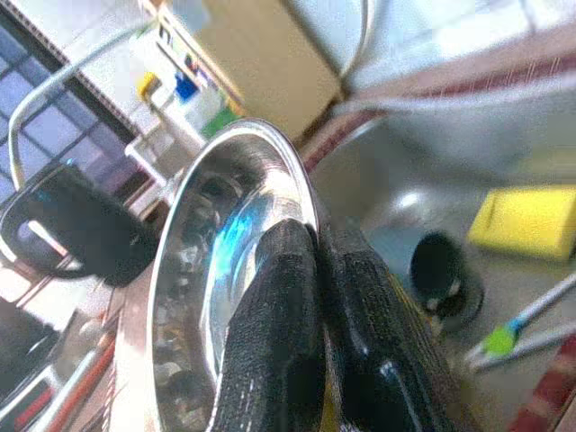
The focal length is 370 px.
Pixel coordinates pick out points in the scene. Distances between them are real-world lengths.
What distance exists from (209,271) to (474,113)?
0.969 feet

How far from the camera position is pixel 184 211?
205mm

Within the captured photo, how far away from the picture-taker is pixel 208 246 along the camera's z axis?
20.7cm

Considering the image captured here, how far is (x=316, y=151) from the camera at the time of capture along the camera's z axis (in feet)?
1.762

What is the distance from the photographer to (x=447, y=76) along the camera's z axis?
1.335ft

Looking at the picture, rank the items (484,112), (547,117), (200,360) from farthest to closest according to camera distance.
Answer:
(484,112) → (547,117) → (200,360)

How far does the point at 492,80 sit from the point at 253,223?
0.282 m

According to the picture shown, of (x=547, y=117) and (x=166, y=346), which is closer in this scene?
(x=166, y=346)

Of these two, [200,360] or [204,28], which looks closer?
[200,360]

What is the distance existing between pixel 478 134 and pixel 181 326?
33.1cm

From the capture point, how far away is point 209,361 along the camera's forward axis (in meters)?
0.192

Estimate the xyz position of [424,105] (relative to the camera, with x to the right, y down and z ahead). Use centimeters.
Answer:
(15.2, -11.5, 39.7)

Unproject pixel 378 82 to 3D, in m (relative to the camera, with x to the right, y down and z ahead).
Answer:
(0.144, -0.201, 0.567)

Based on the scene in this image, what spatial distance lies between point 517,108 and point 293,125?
0.328 meters

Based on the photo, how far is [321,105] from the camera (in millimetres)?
590

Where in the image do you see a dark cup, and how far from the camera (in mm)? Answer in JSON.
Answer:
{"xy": [444, 269], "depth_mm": 404}

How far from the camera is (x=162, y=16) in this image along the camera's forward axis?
0.526 meters

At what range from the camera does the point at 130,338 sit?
495 millimetres
